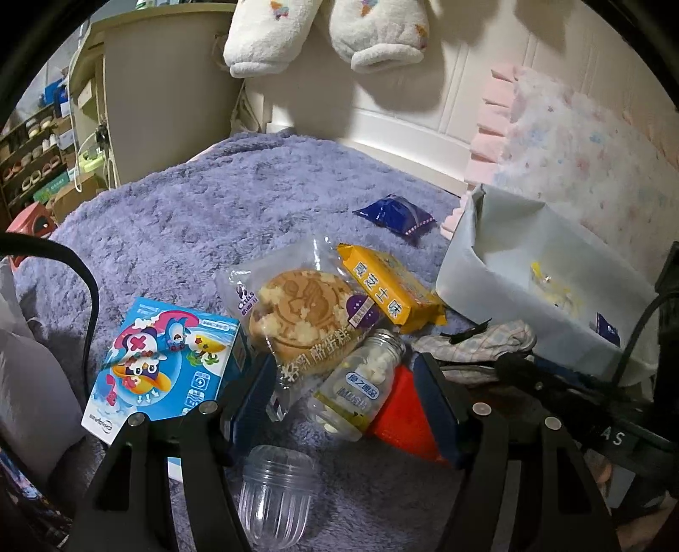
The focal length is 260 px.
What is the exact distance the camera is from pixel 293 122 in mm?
493

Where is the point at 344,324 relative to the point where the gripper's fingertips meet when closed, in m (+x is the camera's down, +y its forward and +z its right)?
(-0.011, 0.045, 0.000)

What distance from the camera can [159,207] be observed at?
0.912 feet

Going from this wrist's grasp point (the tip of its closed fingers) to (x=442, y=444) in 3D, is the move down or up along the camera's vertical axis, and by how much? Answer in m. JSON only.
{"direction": "down", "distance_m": 0.019}

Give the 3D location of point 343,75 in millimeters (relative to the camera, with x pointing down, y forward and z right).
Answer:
(-406, 374, -2)

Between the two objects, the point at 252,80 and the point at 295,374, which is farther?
the point at 252,80

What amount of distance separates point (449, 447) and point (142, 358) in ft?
0.496

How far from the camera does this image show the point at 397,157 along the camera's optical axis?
0.436 m

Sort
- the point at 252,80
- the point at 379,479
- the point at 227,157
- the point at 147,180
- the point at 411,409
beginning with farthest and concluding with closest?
the point at 252,80, the point at 227,157, the point at 147,180, the point at 411,409, the point at 379,479

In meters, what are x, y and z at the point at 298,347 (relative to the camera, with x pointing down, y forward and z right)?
(0.037, 0.161, -0.029)

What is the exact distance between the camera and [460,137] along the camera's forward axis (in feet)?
1.182

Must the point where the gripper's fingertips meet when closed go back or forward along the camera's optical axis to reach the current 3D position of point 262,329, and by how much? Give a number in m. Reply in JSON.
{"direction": "forward", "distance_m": 0.039}

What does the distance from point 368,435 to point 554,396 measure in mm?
119

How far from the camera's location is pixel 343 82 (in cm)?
38.5

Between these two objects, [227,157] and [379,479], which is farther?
[227,157]

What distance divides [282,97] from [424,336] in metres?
0.567

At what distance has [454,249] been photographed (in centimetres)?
19.8

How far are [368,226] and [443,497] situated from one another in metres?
0.280

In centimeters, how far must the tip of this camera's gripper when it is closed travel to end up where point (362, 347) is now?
5.0

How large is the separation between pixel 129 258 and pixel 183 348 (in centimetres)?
20.4

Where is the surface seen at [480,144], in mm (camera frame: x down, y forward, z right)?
(-214, 304, 200)

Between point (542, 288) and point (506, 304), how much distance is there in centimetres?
14.7

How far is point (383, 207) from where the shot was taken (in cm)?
29.2

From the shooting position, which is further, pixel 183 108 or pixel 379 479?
pixel 183 108

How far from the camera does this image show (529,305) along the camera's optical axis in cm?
14.7

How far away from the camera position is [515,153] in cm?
26.0

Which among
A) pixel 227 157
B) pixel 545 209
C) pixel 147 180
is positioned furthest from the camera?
pixel 227 157
